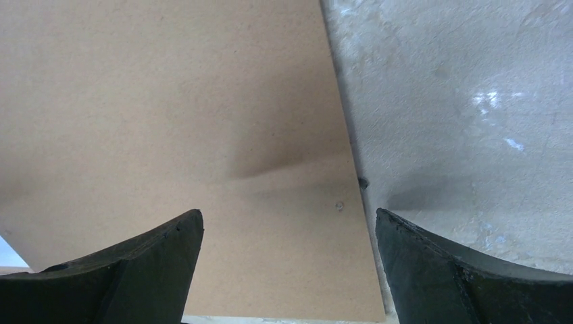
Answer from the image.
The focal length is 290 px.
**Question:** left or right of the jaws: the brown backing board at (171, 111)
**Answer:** Left.

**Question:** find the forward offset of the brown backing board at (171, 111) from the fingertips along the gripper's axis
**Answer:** 5.1 centimetres.

